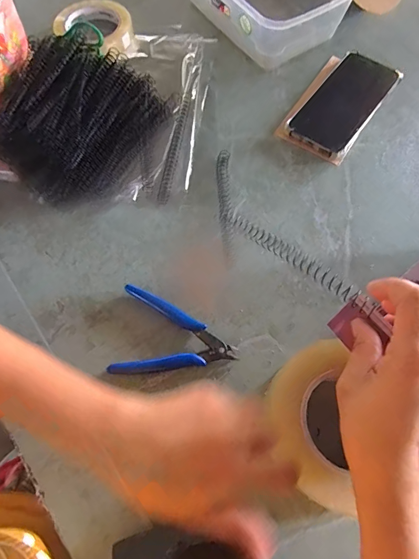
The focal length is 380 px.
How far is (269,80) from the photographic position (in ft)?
1.710

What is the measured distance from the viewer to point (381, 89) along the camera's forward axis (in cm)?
48.6

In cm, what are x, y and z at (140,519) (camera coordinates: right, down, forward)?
(-5.8, 20.0, 31.7)

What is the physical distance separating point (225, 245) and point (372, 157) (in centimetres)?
22.3

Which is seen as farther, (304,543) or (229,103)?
(229,103)

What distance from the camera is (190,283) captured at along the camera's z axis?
0.400 m

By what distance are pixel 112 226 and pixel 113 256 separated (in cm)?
3.7

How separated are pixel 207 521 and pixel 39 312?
0.261m

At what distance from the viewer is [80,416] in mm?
242

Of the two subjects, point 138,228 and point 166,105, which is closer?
point 138,228

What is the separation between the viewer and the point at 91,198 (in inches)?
17.18

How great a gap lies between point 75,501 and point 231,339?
0.645 ft

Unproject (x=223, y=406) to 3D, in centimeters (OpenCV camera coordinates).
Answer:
(1.0, 8.5, 25.6)

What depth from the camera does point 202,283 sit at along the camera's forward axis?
0.399 m

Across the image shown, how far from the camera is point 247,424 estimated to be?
0.247 metres

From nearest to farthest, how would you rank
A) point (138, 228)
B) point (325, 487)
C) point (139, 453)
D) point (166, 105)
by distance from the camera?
point (139, 453) < point (325, 487) < point (138, 228) < point (166, 105)

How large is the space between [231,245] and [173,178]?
0.112 meters

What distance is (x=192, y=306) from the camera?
39.1 centimetres

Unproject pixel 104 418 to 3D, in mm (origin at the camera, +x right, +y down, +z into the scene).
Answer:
(-66, 88, 240)

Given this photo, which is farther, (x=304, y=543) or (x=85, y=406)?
(x=304, y=543)

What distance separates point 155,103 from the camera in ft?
1.596

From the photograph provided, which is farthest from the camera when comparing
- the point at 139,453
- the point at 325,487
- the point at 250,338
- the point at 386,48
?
the point at 386,48

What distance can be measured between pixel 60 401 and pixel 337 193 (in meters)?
0.369
